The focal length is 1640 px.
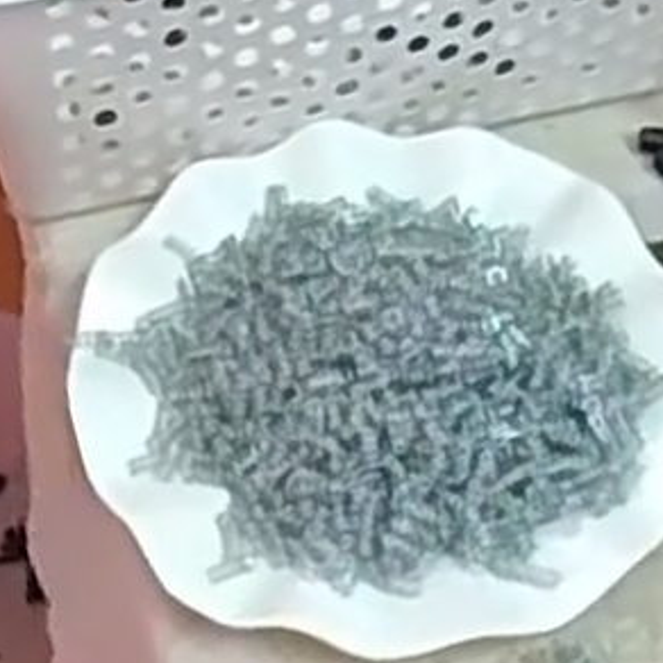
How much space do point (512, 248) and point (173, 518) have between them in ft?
0.47

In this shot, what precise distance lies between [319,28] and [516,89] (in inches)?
3.59

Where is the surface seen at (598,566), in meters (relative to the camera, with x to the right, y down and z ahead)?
(0.072, 0.063, 0.449)

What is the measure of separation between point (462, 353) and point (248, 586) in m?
0.09

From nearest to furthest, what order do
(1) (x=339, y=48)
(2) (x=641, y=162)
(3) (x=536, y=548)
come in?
(3) (x=536, y=548) → (1) (x=339, y=48) → (2) (x=641, y=162)

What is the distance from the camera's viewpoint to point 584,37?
54.6 centimetres

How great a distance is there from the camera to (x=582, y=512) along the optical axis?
18.10 inches

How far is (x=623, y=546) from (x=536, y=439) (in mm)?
37

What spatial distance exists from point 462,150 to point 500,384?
0.345ft

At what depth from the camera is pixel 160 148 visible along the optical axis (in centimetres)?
52.3

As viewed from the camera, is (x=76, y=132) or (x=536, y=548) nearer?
(x=536, y=548)

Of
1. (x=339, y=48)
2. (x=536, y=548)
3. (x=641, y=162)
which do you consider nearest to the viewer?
(x=536, y=548)

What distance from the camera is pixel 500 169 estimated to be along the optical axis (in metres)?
0.53

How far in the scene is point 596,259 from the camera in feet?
1.69

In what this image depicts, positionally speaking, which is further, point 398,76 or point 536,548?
point 398,76

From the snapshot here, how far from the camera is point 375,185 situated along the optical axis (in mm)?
533

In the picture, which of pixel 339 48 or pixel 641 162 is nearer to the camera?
pixel 339 48

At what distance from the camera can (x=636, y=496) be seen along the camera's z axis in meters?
0.46

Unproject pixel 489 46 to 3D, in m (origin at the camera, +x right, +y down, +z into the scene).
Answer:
(0.052, -0.093, 0.529)

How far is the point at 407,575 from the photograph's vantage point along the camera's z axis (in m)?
0.45

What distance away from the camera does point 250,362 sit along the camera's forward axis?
47.3cm

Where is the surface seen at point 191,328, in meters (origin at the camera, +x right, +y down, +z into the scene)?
(-0.042, -0.001, 0.491)

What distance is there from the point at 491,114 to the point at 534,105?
0.02 meters
